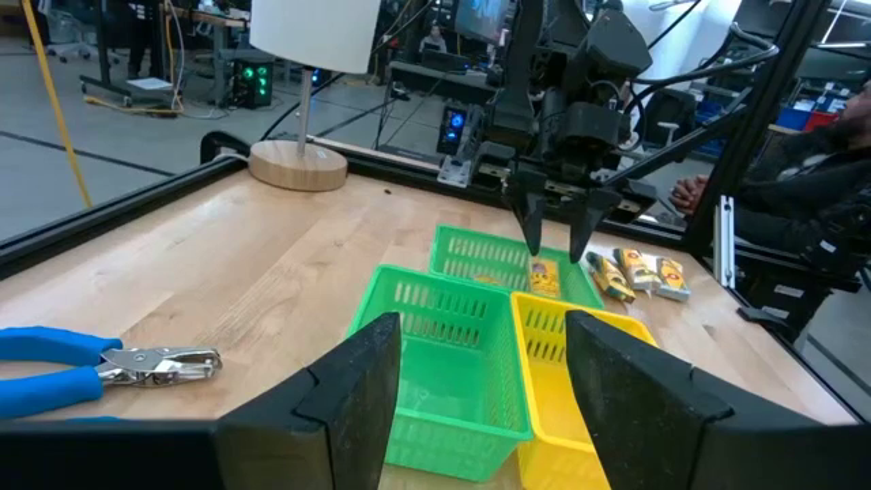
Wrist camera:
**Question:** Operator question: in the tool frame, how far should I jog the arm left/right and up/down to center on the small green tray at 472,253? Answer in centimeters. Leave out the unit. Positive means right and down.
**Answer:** [2.5, 11.0]

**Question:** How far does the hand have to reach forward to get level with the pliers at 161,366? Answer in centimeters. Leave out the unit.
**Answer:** 13.3

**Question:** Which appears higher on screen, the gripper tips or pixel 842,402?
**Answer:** the gripper tips

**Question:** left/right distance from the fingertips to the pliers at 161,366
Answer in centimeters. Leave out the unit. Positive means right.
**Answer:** -18.3

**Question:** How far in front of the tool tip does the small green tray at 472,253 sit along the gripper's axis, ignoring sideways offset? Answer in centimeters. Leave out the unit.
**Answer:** 35.0

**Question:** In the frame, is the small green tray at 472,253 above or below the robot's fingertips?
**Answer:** above

